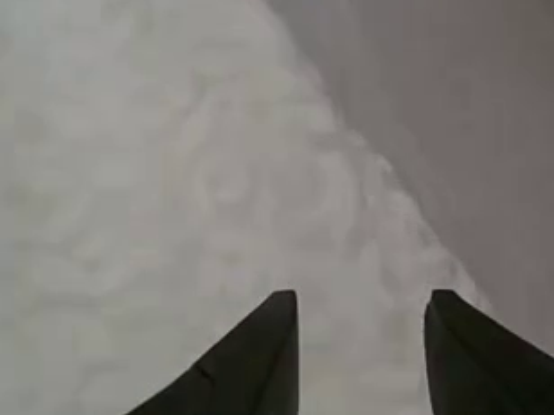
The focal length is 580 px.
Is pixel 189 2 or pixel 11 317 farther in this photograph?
pixel 189 2

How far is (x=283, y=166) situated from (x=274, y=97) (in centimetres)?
3.2

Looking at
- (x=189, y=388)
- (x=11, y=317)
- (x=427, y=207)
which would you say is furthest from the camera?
(x=427, y=207)

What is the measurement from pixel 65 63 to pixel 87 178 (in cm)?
4.8

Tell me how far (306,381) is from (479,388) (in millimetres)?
113

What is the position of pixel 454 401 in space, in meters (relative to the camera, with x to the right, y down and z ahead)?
(0.027, 0.030, 0.088)

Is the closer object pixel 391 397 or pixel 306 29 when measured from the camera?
pixel 391 397

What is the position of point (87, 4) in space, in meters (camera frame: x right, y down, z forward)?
(-0.073, -0.078, 0.228)

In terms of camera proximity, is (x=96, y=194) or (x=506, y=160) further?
(x=506, y=160)

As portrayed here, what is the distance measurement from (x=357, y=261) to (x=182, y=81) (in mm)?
95

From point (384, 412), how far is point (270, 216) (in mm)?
77

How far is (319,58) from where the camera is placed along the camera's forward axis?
25.5cm

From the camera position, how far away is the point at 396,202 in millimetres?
231

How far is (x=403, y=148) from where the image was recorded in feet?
0.809

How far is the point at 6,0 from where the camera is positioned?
0.713 feet

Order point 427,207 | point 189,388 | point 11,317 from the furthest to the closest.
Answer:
point 427,207, point 11,317, point 189,388

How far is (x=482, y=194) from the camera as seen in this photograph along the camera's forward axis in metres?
0.249

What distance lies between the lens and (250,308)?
19.0 centimetres

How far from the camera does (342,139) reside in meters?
0.237

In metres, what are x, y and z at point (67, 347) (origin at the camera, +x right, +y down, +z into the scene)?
(-0.059, 0.040, 0.167)

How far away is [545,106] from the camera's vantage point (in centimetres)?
29.4

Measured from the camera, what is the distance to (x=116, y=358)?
0.558 ft

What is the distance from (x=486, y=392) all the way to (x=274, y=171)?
5.96 inches
